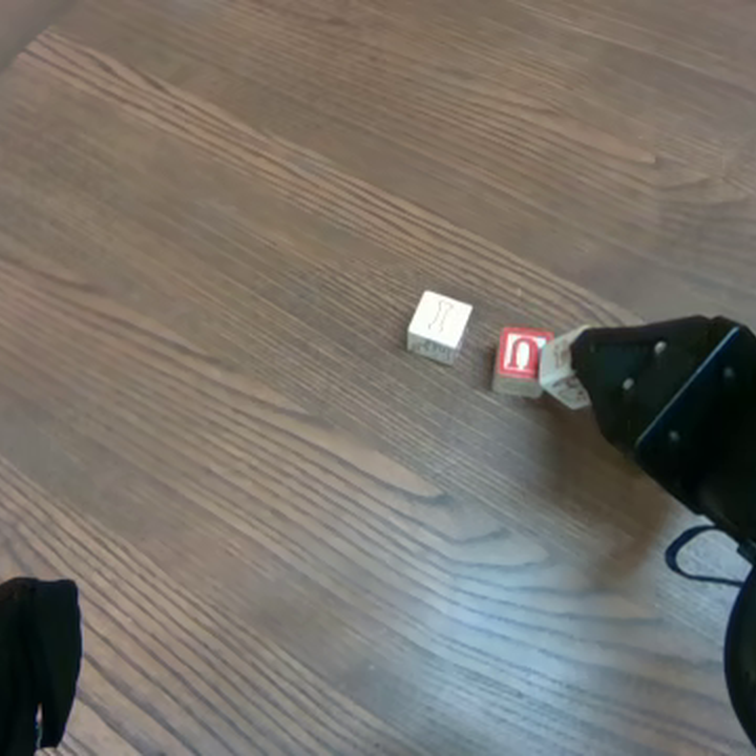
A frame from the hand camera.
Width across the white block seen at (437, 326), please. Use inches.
About 1.3 inches
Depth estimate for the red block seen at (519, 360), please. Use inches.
About 15.3 inches
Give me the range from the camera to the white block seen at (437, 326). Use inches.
About 15.7 inches
